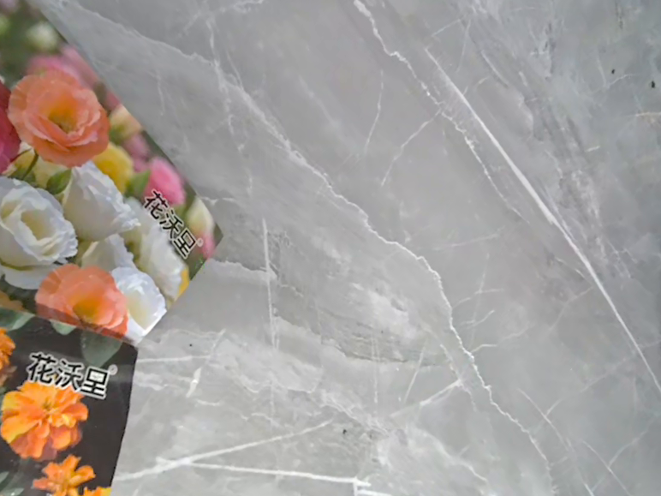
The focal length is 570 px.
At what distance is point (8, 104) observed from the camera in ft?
0.624

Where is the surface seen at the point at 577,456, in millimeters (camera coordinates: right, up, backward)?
(137, -111, -339)

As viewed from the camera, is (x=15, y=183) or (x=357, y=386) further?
(x=357, y=386)

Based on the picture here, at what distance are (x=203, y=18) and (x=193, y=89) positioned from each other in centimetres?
3.2

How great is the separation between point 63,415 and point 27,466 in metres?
0.018

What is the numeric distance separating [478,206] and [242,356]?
162 millimetres

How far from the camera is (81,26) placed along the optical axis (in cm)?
21.5

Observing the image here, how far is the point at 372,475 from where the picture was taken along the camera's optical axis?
258 mm

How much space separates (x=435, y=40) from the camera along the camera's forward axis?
329mm

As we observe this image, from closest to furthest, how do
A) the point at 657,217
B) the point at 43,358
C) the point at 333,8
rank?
the point at 43,358
the point at 333,8
the point at 657,217

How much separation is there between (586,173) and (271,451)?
27.1 cm

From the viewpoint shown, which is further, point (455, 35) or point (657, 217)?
point (657, 217)

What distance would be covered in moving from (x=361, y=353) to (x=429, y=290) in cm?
5.2

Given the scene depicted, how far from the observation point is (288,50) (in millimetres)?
270

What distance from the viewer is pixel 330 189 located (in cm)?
27.1

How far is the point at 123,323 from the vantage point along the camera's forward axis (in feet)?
0.661

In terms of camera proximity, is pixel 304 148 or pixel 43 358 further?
pixel 304 148

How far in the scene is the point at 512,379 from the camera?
319 millimetres

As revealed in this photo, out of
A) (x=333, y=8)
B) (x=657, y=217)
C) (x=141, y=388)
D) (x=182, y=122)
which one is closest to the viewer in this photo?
(x=141, y=388)

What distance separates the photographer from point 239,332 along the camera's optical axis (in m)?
0.232

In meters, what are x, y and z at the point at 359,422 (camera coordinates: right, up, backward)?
(0.011, -0.074, -0.259)

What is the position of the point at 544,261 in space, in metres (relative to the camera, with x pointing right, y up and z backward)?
(0.121, -0.009, -0.352)

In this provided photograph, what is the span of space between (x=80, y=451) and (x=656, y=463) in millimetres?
354
